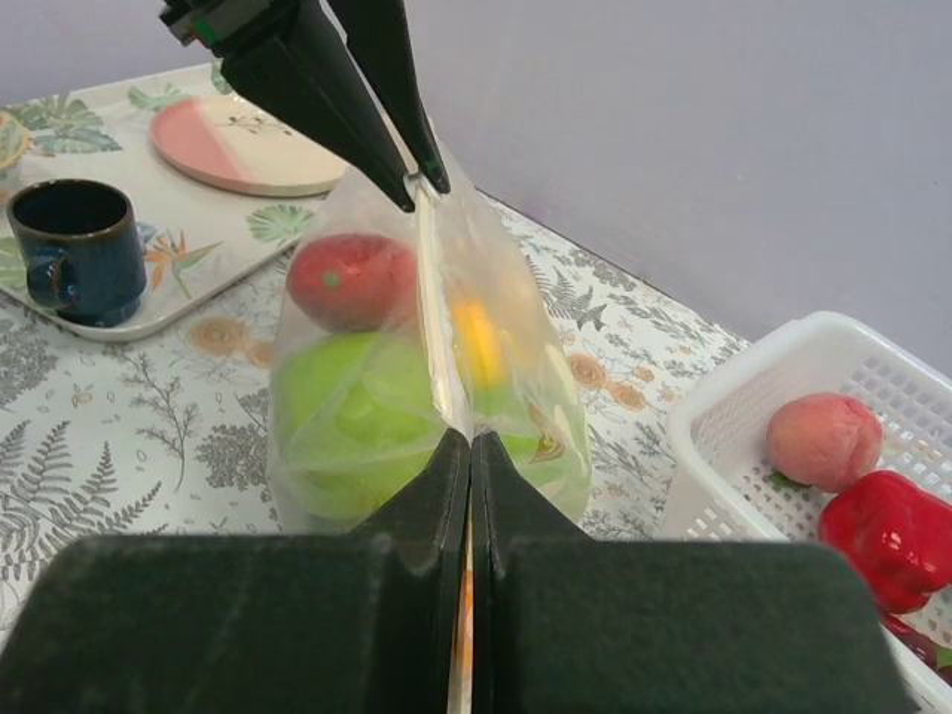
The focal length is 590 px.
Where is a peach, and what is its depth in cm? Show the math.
Pixel: (824, 438)
Opposite edges: (809, 484), (839, 395)
Apparent span = sqrt((839 - 809)^2 + (484 - 395)^2) = 94 px
True span ≈ 6.8 cm
Depth = focal length * true span / apparent span = 590 * 6.8 / 94 = 42.7 cm
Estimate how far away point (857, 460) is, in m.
0.405
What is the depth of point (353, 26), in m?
0.174
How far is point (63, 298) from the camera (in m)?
0.347
